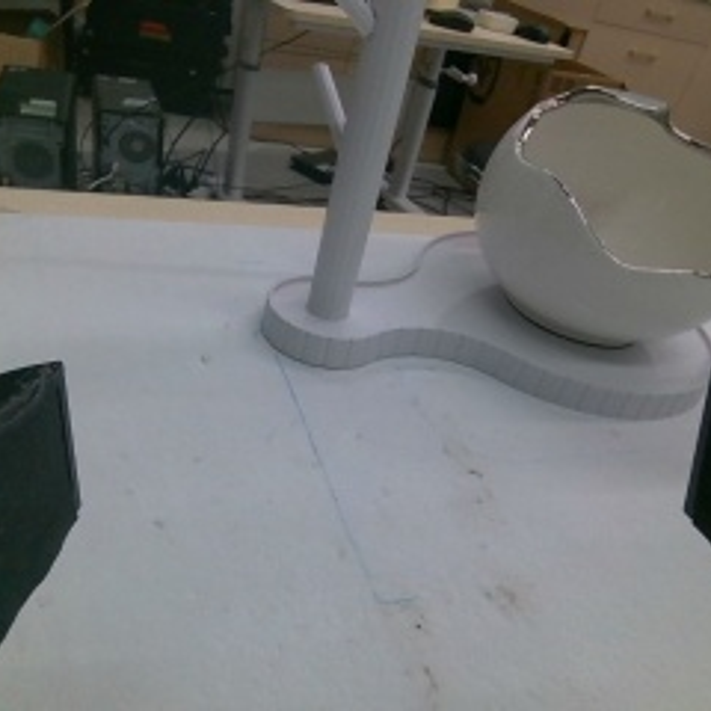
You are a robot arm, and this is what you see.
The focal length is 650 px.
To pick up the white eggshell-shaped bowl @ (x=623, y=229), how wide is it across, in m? 0.125 meters
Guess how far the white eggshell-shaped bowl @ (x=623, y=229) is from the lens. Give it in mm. Looks like 371 millimeters.
